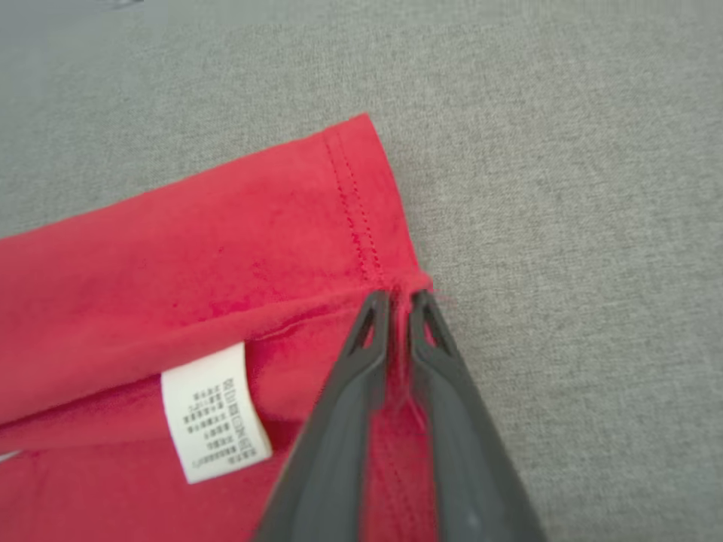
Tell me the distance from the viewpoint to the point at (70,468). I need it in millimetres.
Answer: It's 116 millimetres away.
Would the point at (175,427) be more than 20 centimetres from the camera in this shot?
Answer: no
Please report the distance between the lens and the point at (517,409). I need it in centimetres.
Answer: The point at (517,409) sits about 10.5 centimetres away.
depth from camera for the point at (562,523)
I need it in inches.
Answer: 3.7 inches or so.
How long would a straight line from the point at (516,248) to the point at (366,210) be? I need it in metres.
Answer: That's roughly 0.051 metres.
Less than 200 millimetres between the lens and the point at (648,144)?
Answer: yes
